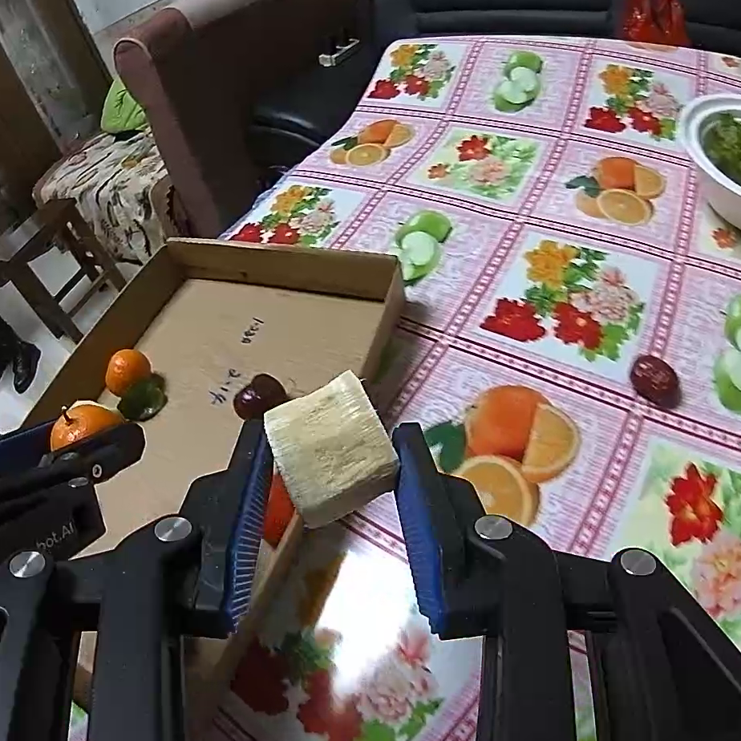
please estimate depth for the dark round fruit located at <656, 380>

about 21.3 cm

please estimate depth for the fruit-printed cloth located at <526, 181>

about 37.8 cm

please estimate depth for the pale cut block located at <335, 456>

about 11.3 cm

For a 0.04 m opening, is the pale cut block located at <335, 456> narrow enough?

yes

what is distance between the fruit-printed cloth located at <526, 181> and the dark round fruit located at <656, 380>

about 21.7 cm

